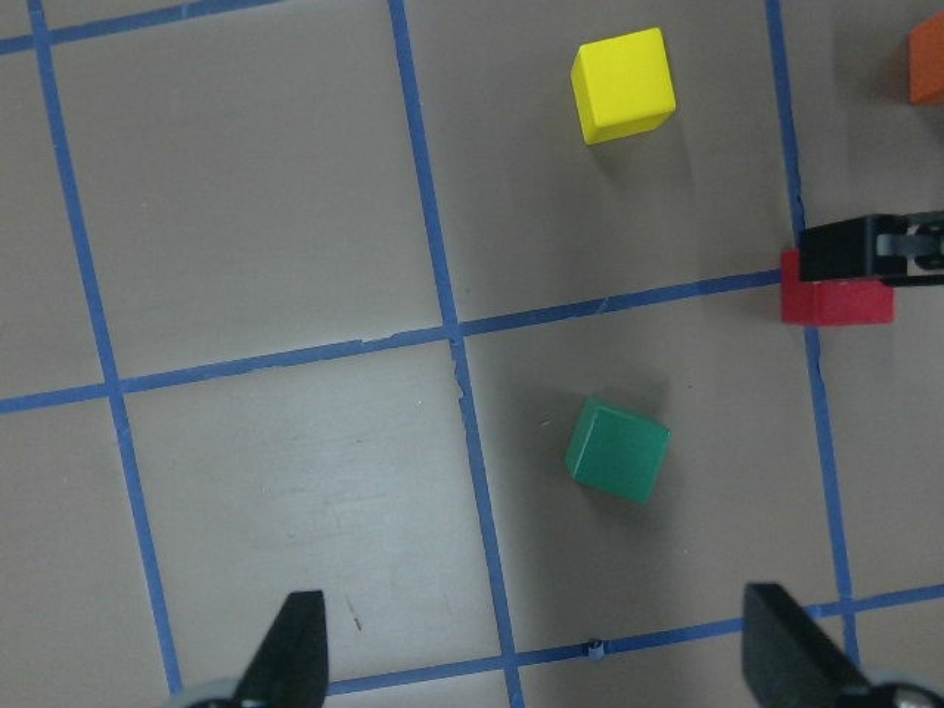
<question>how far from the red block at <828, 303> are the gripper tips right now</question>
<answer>34 cm</answer>
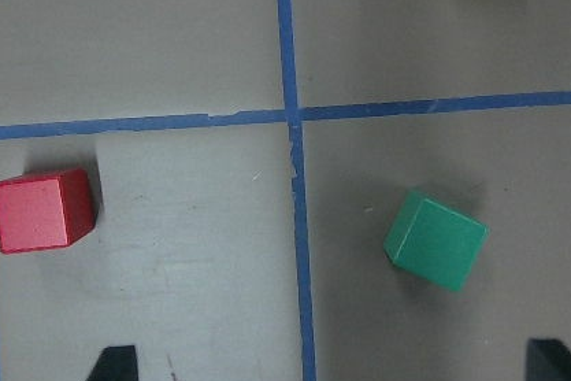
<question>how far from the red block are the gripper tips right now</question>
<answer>32 cm</answer>
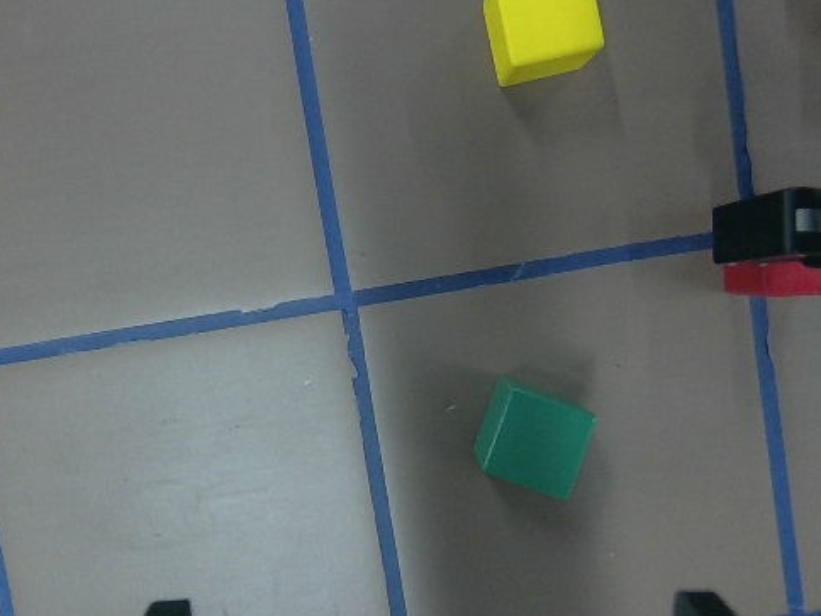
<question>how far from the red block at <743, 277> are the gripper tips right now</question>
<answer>35 cm</answer>
